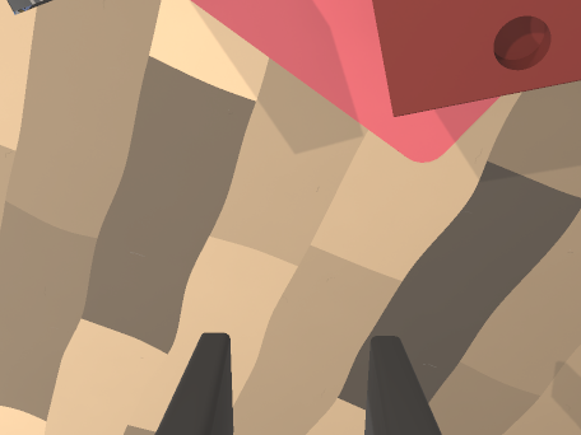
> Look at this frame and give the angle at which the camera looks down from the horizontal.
Around 57°
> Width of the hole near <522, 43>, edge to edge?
Around 1.5 centimeters
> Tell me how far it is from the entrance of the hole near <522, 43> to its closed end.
Around 0.9 centimeters
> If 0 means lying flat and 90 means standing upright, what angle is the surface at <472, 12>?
Around 0°
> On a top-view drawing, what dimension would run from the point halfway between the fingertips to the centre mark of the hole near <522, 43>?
Around 5.0 centimeters
